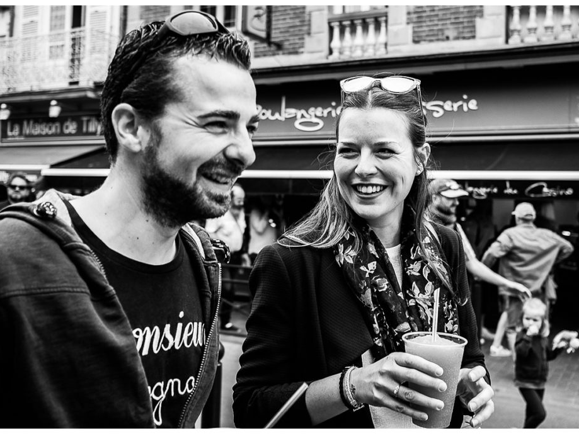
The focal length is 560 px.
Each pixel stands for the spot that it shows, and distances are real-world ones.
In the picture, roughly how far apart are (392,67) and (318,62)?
1.35m

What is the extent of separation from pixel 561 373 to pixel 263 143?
6277 millimetres

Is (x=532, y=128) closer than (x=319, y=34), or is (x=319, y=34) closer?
(x=532, y=128)

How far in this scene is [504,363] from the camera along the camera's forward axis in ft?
22.9

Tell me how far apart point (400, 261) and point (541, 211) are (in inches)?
245

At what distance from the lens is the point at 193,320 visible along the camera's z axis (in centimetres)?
146

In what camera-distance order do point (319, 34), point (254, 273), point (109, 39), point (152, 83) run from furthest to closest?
point (109, 39)
point (319, 34)
point (254, 273)
point (152, 83)

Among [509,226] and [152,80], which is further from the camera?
[509,226]

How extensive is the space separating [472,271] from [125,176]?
4.52 meters

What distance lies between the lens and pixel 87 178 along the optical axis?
9.69 m

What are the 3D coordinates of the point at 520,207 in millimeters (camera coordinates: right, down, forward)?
(2601, -106, 6277)

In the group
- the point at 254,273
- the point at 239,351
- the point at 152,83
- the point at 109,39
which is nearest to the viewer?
the point at 152,83

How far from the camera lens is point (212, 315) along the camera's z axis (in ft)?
5.13

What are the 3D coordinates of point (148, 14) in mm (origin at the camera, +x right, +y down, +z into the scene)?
(-2995, -4307, 11931)

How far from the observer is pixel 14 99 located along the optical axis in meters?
12.6

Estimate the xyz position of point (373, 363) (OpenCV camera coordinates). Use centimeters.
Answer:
(23, 39, 149)

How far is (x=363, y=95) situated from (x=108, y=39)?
37.7 feet

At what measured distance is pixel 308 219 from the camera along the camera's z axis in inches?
78.8

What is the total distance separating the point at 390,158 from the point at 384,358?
68cm

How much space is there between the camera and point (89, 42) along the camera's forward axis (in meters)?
12.1

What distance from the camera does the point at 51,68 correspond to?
40.9 ft

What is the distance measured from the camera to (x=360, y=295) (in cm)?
173

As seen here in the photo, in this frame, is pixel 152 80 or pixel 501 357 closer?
pixel 152 80
